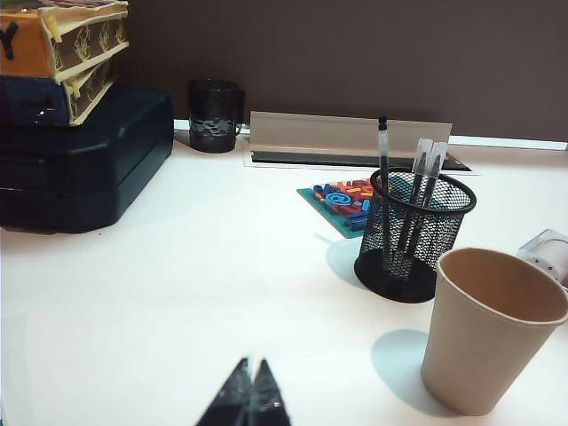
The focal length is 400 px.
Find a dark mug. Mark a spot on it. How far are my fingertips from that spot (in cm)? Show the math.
Where the fingertips would meet: at (252, 375), depth ~ 9.5 cm
Dark mug: at (214, 116), depth ~ 61.9 cm
Ahead = object depth - fingertip depth = 61.9 - 9.5 = 52.4 cm
Right of the fingertips ~ -10.9 cm
Down from the fingertips ~ -18.8 cm
Total distance = sqrt(ahead**2 + right**2 + down**2) = sqrt(52.4**2 + (-10.9)**2 + (-18.8)**2) = 56.7 cm
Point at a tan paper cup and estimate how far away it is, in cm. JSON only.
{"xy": [493, 329], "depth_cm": 22.7}
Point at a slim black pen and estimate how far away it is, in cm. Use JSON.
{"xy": [383, 151], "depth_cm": 36.4}
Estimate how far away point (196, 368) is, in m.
0.281
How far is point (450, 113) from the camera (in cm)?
76.2
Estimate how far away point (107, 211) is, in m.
0.416
